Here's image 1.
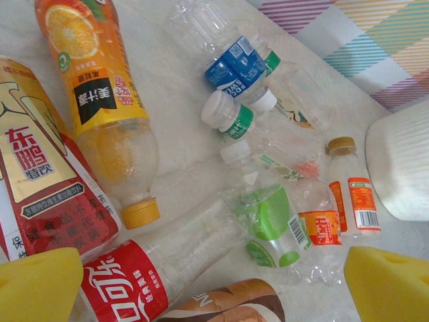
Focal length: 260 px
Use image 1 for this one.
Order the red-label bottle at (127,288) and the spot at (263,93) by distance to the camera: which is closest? The red-label bottle at (127,288)
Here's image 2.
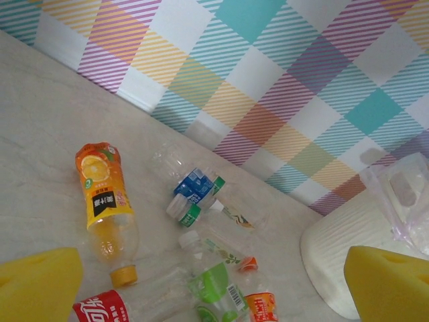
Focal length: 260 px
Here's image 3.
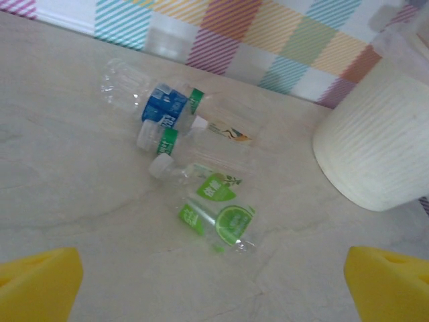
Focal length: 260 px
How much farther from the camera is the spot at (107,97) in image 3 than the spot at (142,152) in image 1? 0.190 m
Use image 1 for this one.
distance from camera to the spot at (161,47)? 0.310 m
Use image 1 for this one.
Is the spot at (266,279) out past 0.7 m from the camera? No
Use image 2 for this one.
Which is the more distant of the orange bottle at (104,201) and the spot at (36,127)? The spot at (36,127)
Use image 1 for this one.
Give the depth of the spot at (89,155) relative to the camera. 0.199 m
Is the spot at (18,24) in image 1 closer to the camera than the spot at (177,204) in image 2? Yes
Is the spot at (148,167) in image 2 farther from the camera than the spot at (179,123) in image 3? Yes
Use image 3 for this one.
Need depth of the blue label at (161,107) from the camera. 0.358 m
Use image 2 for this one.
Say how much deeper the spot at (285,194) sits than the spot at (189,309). 0.395 m
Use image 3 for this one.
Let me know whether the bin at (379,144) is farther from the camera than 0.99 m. No
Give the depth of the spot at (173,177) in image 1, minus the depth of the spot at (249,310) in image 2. -0.096 m
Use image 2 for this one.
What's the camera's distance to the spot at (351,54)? 0.491 m
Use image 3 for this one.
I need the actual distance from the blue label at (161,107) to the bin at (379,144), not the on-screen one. 0.343 m
